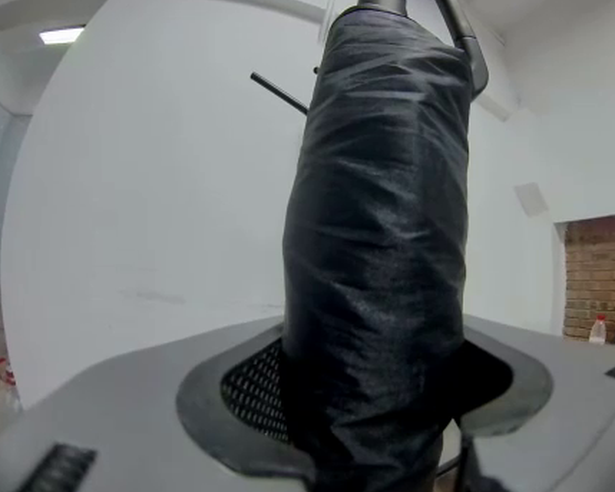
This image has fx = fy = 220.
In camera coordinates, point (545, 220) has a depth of 30.9 in.
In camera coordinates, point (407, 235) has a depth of 2.2 in.
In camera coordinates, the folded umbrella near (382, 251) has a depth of 2.3 in.
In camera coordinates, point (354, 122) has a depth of 2.4 in.
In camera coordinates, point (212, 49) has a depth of 22.8 in.
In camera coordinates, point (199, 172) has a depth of 23.3 in.
